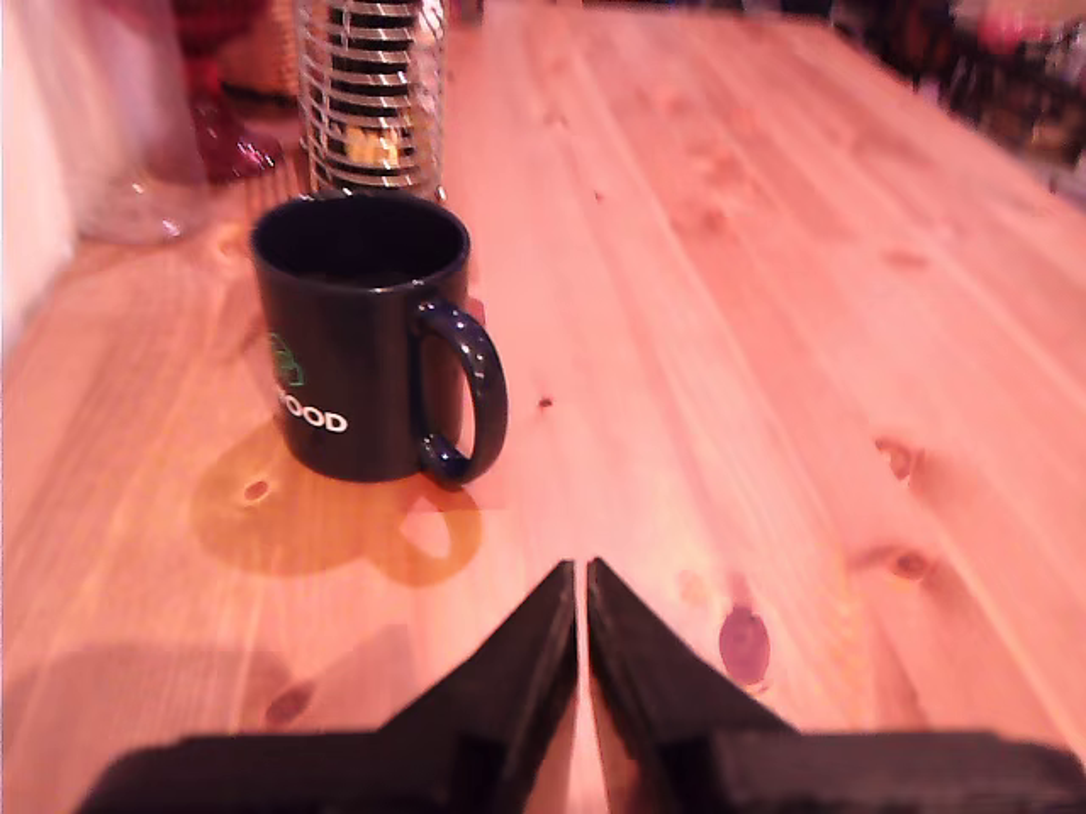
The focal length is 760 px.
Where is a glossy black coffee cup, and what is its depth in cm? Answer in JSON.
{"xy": [375, 338], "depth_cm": 28.2}
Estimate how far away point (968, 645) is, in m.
0.298
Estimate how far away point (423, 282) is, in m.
0.277
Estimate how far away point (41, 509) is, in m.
0.301
